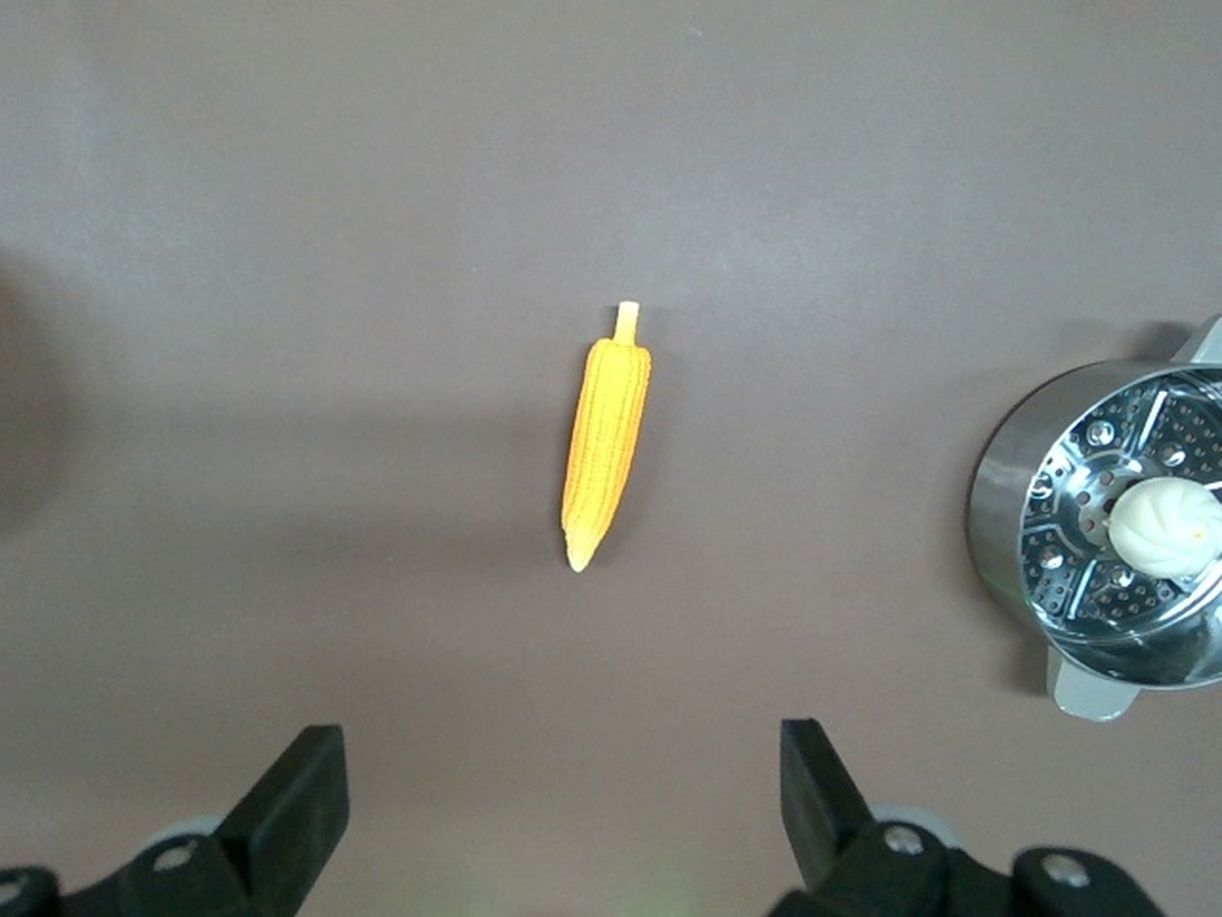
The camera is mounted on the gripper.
(1) The corn at pixel 604,459, length end to end?
A) 34cm
B) 13cm
C) 21cm
Solution: C) 21cm
(2) The corn at pixel 604,459 — how wide is it in reality? No need to be exact.
Solution: 5cm
(3) What's the camera depth reading for the corn at pixel 604,459?
A) 25cm
B) 55cm
C) 17cm
D) 37cm
Solution: B) 55cm
(4) What distance separates the white bun at pixel 1167,522 from the camera?
A) 12cm
B) 25cm
C) 5cm
D) 56cm
Solution: D) 56cm
